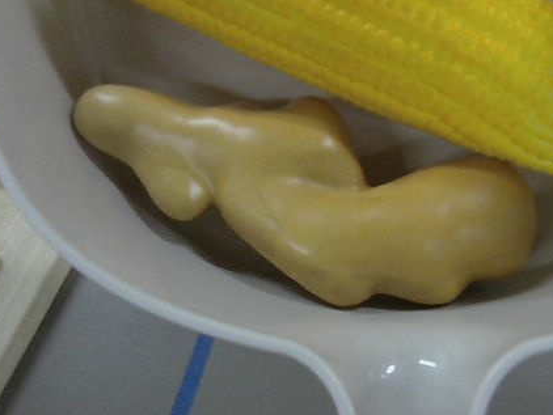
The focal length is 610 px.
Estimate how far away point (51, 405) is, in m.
0.342
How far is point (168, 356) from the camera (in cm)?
35.3
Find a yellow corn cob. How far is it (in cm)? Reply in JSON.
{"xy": [381, 16], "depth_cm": 15.3}
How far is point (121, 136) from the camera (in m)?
0.171
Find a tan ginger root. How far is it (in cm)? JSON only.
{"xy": [431, 232], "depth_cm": 15.7}
